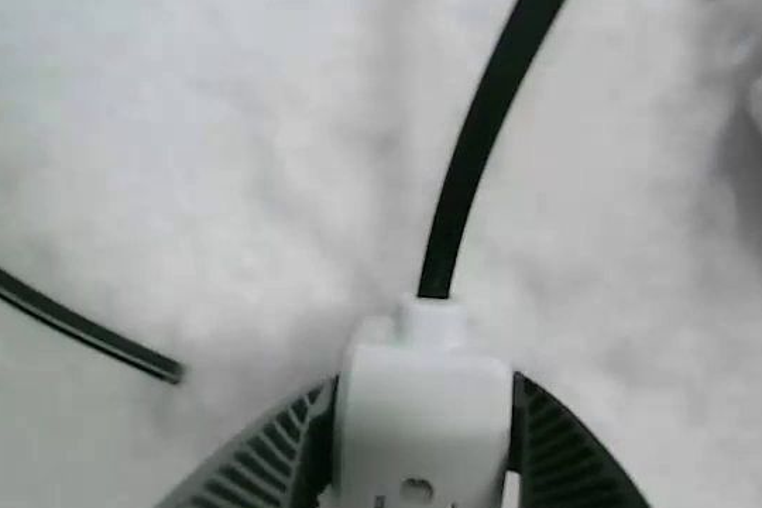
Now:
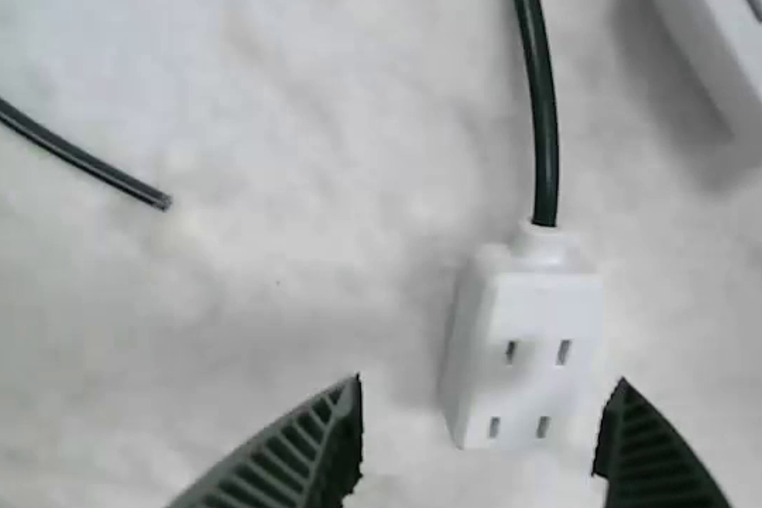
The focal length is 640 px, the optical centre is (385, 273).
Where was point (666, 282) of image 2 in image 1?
out of view
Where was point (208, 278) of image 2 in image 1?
hidden
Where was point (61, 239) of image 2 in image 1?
[61, 408]
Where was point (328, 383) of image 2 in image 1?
out of view
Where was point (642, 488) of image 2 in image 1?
on the gripper
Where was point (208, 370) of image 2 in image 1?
out of view
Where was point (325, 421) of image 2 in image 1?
on the gripper
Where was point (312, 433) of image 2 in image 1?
on the gripper
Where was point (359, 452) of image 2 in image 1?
on the gripper
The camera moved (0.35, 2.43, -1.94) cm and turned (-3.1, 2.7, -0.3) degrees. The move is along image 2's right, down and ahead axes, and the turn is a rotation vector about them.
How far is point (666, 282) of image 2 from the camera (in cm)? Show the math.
Same point in image 1: out of view, so can't triangulate
Depth by eye ≈ 14.2 cm
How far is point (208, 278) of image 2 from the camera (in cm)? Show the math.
Same point in image 1: hidden, so can't triangulate
Depth by eye ≈ 13.7 cm
